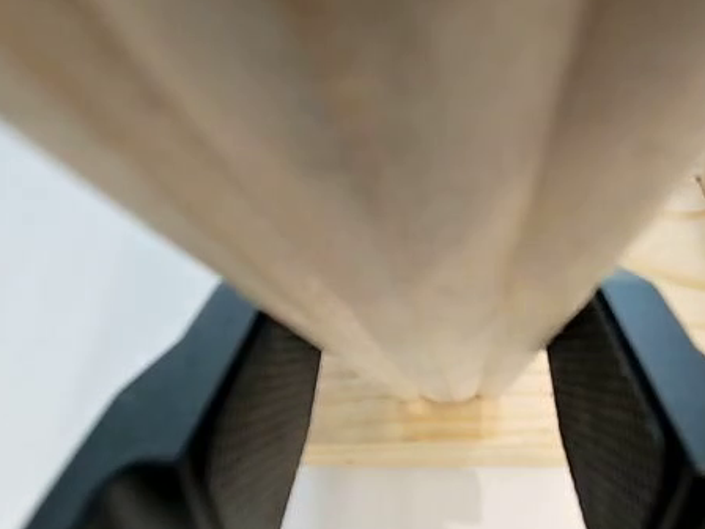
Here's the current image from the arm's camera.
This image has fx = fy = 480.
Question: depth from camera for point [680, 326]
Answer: roughly 6.2 centimeters

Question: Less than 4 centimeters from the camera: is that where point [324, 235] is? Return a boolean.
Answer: false

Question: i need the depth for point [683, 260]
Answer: roughly 18.1 centimeters

